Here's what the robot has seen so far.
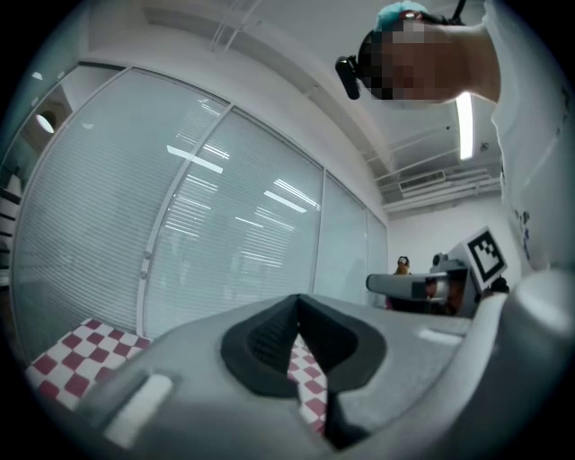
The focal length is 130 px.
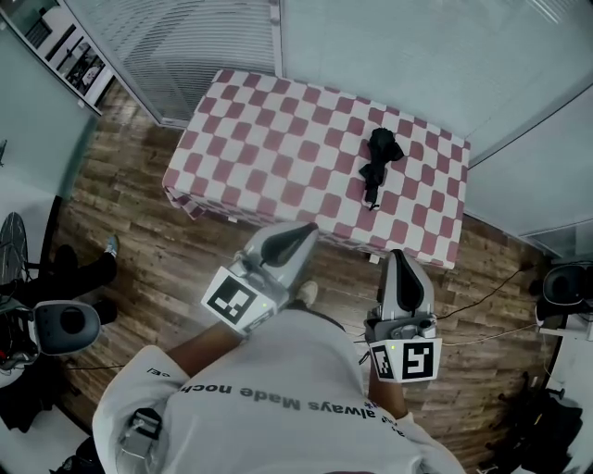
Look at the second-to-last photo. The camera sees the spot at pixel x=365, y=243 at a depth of 1.89m.
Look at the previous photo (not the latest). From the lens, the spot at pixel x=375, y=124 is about 1.72m away.
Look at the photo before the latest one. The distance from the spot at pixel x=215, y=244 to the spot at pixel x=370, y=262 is 2.14m.
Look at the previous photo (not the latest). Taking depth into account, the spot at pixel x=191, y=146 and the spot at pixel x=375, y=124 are 2.65m apart.
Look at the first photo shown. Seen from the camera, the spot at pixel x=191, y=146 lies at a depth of 0.73m.
